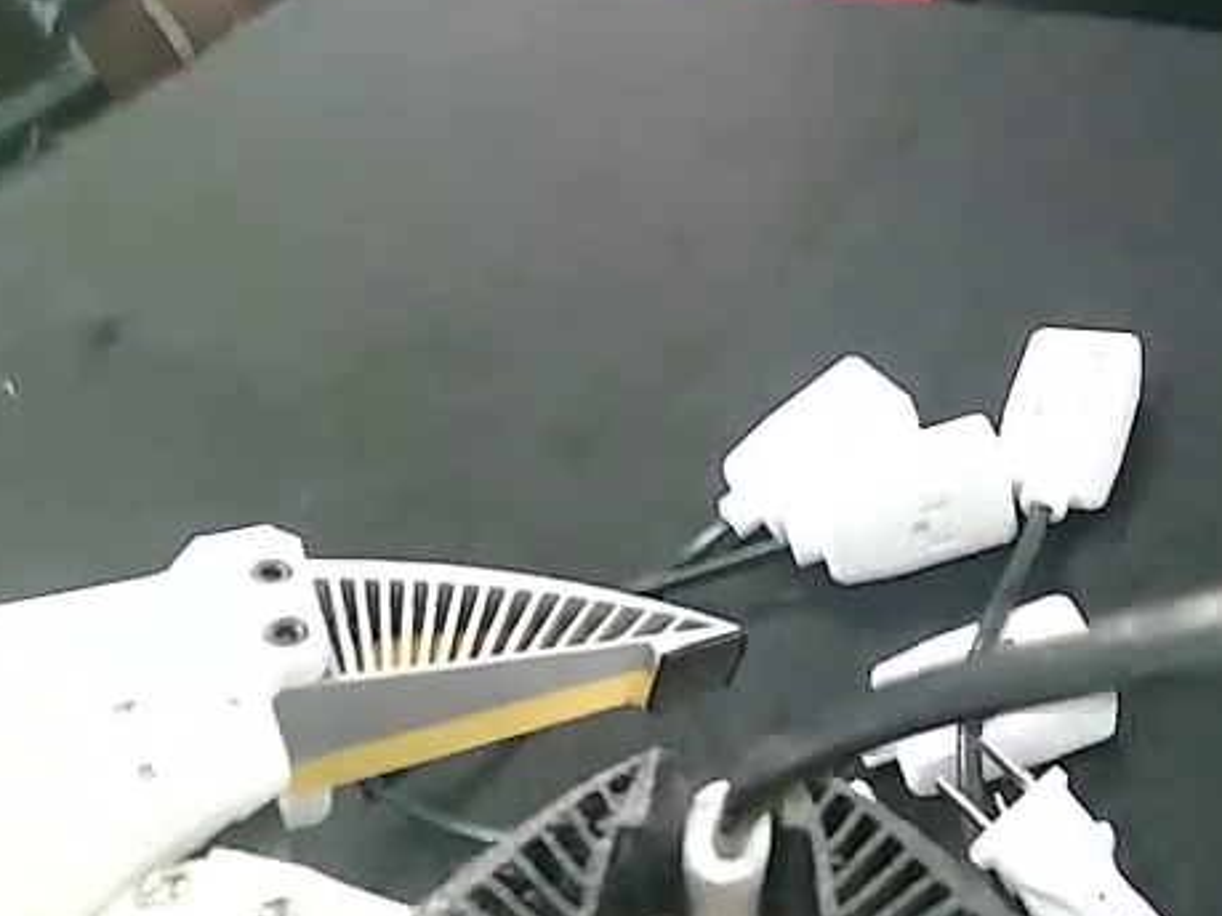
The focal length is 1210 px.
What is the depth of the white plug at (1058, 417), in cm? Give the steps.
Actual size ≈ 2.9 cm
Edge pixels: (1008, 403), (1128, 437)
Size in pixels = sqrt((1128 - 1008)^2 + (437 - 403)^2) = 125 px
Depth = focal length * actual size / size in pixels = 1210 * 2.9 / 125 = 28.1 cm
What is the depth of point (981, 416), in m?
0.29
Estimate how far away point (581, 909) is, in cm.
10.2
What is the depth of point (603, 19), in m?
0.47
